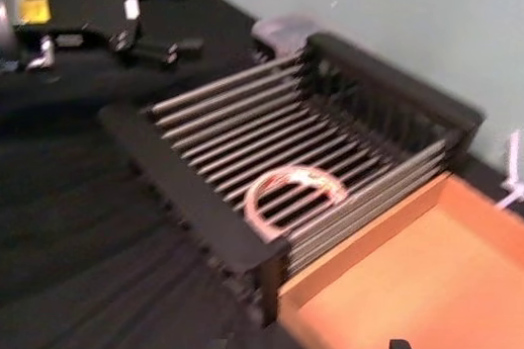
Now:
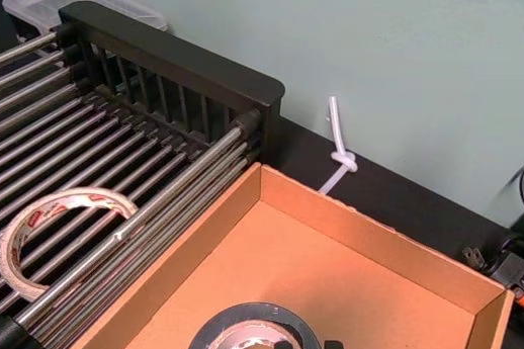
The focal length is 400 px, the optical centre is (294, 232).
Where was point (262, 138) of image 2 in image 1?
[457, 152]
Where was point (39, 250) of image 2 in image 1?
[269, 205]
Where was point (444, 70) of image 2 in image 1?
out of view
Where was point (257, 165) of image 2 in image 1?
[447, 174]
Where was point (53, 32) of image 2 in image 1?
[301, 51]
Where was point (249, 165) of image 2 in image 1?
[440, 173]
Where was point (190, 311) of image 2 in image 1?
[372, 276]
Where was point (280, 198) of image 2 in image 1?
[457, 207]
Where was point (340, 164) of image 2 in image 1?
[508, 192]
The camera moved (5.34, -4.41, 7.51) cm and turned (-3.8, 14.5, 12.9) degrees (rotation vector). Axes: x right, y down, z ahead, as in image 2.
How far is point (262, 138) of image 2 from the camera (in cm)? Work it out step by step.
Same point in image 1: (457, 152)
Lens distortion: small
With the camera's turn undone = (457, 152) rotated by (3.8, -14.5, -12.9) degrees = (327, 108)
Parallax in x = 327 − 262 = 65 px
Pixels from centre = 327 − 294 = 33 px
Depth = (focal length × move right − pixels from centre × move ahead) ÷ parallax = (400 × 5.34 − 33 × 7.51) ÷ 65 = (2136 − 247.83) ÷ 65 = 1888.17 ÷ 65 = 29.0 cm
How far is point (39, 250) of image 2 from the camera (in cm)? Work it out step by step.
Same point in image 1: (269, 205)
Lens distortion: small
With the camera's turn undone = (269, 205) rotated by (3.8, -14.5, -12.9) degrees = (155, 195)
Parallax in x = 155 − 39 = 116 px
Pixels from centre = 155 − 294 = -139 px
Depth = (focal length × move right − pixels from centre × move ahead) ÷ parallax = (400 × 5.34 − (-139) × 7.51) ÷ 116 = (2136 − (-1043.89)) ÷ 116 = 3179.89 ÷ 116 = 27.4 cm
